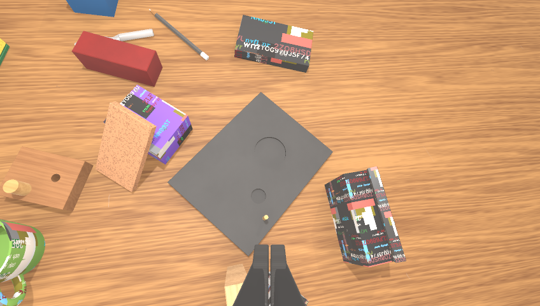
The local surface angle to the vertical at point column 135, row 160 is 45 degrees.
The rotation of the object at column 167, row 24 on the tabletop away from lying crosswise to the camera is 41 degrees.
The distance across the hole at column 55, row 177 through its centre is 1.0 centimetres.
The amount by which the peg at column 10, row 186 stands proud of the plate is 2.1 centimetres.
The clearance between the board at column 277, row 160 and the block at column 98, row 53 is 12.4 centimetres.
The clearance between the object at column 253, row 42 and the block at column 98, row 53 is 11.5 centimetres.
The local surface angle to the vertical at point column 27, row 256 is 6 degrees.
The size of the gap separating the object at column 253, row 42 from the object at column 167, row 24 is 4.1 centimetres.
